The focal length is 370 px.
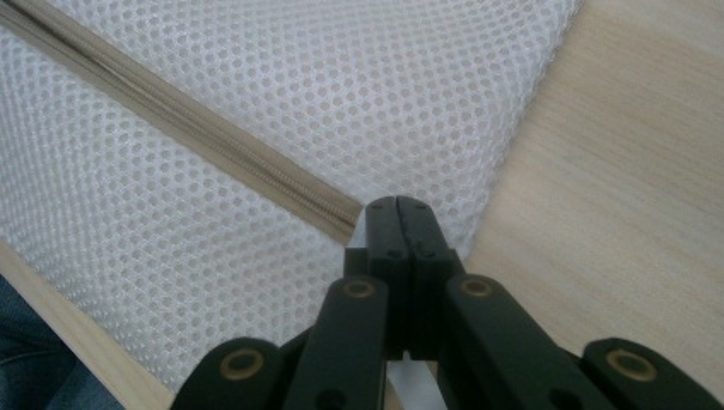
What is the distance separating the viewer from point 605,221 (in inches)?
4.90

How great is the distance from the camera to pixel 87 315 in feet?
0.410

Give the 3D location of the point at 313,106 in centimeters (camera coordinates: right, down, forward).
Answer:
(-1.4, -2.9, 11.0)

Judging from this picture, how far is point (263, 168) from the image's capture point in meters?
0.108

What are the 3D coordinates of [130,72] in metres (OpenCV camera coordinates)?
(-0.081, -0.046, 0.129)

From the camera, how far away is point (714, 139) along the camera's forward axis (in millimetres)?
123

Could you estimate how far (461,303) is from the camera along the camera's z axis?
2.47 inches

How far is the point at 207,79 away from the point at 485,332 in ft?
0.388

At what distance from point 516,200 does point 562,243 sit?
2.1 centimetres

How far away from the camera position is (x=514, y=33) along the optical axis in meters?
0.126

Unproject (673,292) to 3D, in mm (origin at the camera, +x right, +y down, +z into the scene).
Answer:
(99, 28, 117)

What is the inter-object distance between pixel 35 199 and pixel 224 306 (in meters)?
0.095

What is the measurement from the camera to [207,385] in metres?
0.051

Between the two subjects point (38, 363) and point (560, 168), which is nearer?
point (560, 168)

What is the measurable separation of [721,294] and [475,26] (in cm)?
11.6

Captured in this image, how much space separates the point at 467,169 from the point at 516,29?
0.063 m

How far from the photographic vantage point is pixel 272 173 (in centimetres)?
10.7

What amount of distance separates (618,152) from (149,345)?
170mm

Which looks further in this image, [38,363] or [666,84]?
[38,363]

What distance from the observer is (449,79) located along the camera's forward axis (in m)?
0.122
